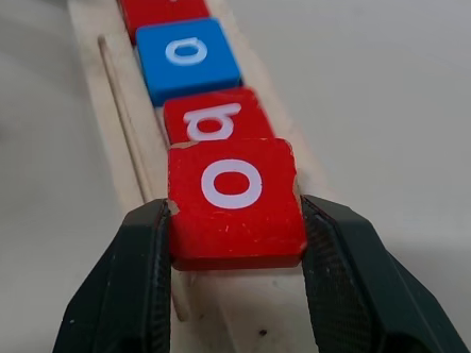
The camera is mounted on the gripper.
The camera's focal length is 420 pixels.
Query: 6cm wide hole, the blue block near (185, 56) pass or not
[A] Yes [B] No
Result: [A]
